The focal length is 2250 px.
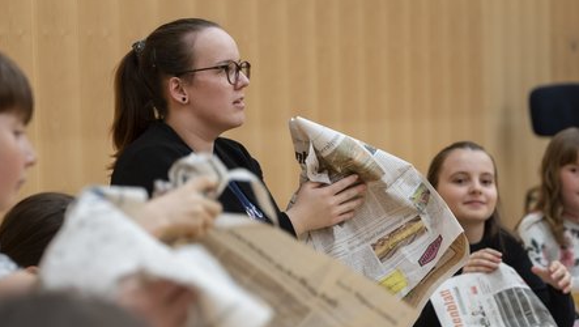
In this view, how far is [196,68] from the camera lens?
19.3 feet

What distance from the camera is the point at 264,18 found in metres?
11.6

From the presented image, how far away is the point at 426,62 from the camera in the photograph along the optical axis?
14370 mm

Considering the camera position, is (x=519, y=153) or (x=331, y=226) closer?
(x=331, y=226)

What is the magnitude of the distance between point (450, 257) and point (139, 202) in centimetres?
264

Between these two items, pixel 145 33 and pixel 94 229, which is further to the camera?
pixel 145 33

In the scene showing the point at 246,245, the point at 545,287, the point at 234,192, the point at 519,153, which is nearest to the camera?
the point at 246,245

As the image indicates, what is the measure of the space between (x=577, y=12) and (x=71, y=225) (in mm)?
15671

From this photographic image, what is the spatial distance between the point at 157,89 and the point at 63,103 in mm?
3596

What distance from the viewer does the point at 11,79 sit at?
10.9 ft

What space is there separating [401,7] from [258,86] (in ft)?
8.57

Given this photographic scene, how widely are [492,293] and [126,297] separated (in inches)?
182

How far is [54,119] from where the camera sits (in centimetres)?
943

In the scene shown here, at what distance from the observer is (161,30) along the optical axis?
6051 millimetres

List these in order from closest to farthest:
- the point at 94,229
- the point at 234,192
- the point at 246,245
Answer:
the point at 94,229, the point at 246,245, the point at 234,192

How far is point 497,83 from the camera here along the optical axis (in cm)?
1593

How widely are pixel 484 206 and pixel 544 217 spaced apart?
1475mm

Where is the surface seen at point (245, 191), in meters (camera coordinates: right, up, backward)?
(-0.11, -0.07, -5.61)

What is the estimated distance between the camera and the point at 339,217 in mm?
5581

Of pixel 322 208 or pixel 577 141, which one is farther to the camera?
pixel 577 141

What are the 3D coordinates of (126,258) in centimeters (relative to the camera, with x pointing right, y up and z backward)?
(-19, -11, -256)

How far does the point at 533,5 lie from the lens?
55.3 feet

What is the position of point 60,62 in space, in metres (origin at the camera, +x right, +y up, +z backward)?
(-0.96, 0.43, -9.46)
